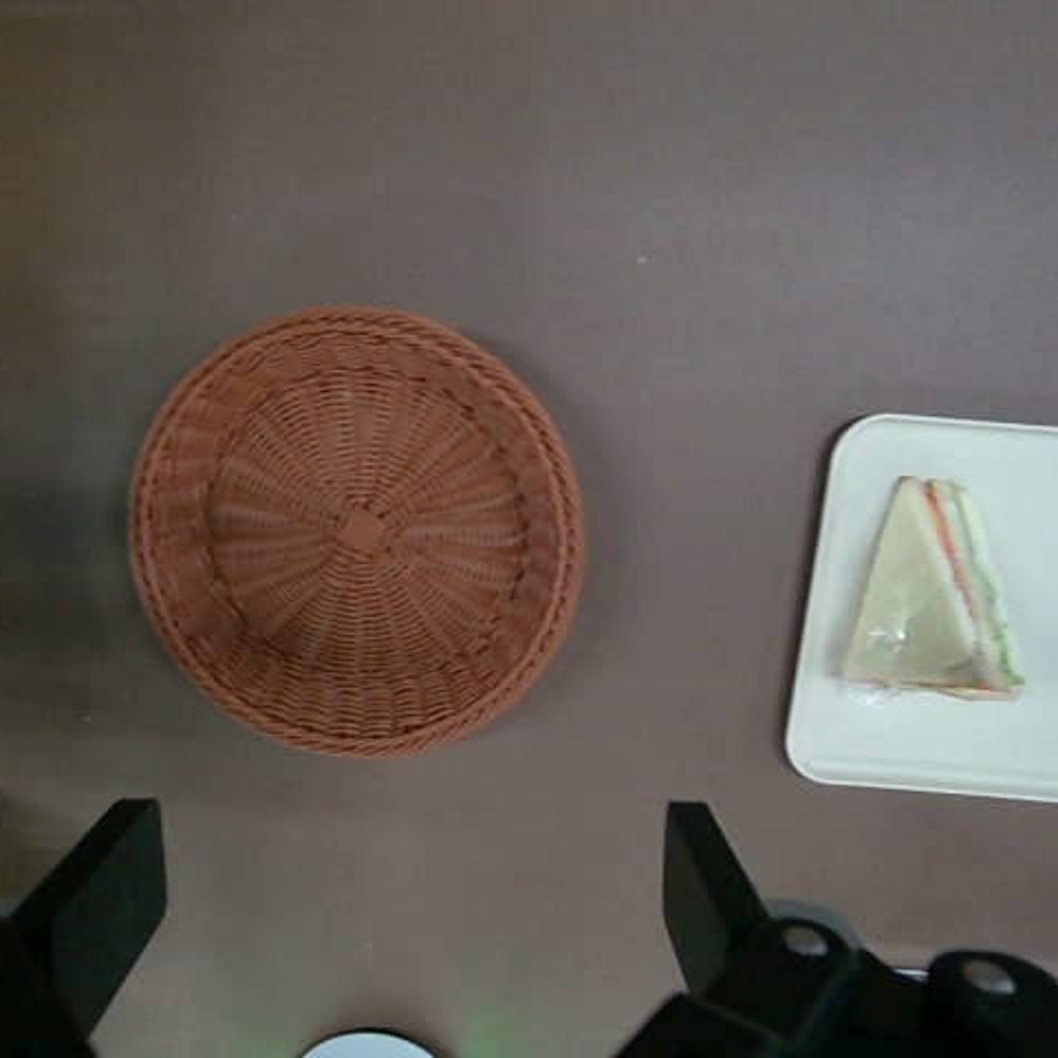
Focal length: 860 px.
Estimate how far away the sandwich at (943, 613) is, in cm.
58.9
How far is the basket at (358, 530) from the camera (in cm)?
54.8
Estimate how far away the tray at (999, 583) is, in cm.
61.1
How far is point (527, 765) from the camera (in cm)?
62.5
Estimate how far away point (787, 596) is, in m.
0.589
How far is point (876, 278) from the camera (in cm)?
54.3
